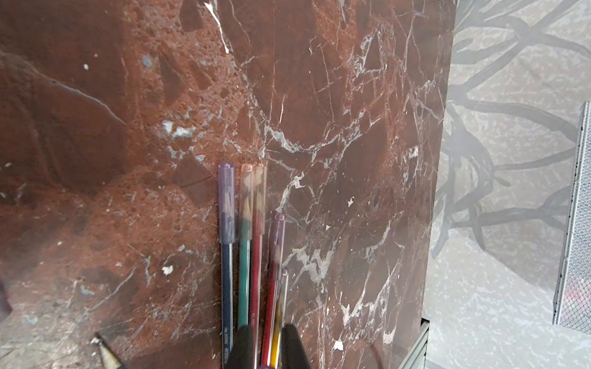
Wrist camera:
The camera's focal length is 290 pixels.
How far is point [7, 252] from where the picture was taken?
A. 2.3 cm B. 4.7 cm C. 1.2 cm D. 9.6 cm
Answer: D
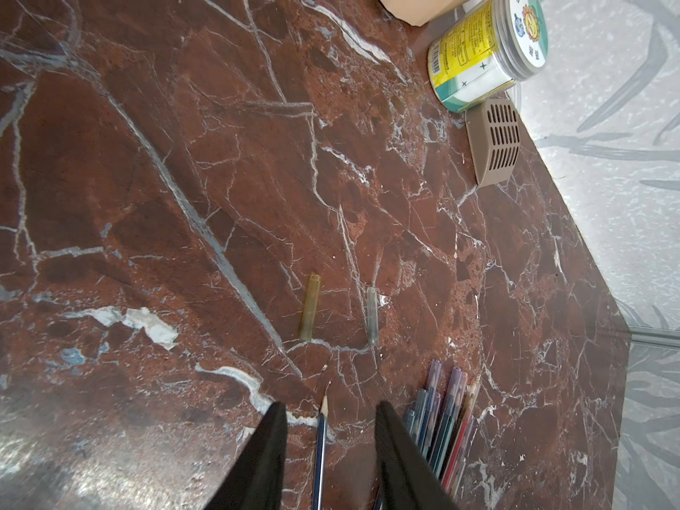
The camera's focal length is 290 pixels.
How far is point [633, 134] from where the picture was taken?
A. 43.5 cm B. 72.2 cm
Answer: A
